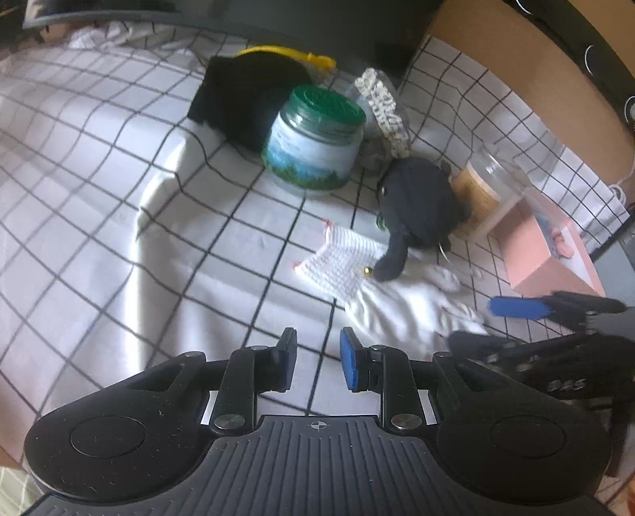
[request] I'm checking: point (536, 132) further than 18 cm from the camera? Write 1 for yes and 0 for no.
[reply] 1
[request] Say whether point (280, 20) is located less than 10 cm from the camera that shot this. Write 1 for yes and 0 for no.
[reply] 0
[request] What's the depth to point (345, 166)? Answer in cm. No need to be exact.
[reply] About 24 cm.
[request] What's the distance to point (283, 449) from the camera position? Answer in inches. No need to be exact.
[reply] Maybe 2 in.
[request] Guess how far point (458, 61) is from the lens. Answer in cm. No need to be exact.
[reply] Maybe 33 cm.
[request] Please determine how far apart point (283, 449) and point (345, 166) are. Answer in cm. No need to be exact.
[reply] Close to 22 cm.
